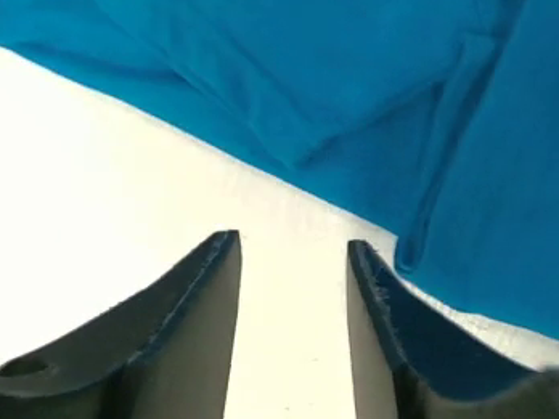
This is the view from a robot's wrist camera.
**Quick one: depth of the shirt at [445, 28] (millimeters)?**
202 mm

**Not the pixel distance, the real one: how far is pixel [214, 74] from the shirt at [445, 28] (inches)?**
3.4 in

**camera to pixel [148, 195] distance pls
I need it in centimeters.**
27.8 cm

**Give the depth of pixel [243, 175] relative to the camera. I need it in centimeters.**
25.9 cm

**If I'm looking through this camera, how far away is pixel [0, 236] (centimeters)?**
31.5 cm

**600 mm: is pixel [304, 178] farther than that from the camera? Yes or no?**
No

